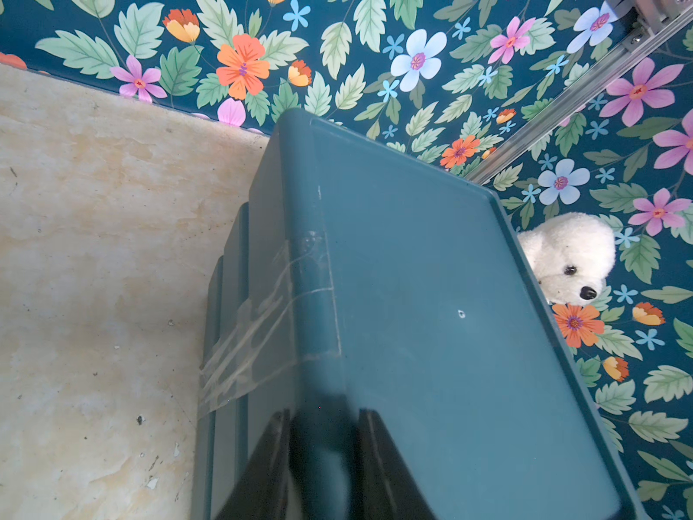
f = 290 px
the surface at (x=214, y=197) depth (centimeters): 35.9
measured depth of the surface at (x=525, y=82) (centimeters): 57.1
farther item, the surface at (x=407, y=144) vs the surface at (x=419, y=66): surface at (x=407, y=144)
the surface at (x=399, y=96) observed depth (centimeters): 52.2
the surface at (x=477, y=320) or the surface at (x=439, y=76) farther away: surface at (x=439, y=76)
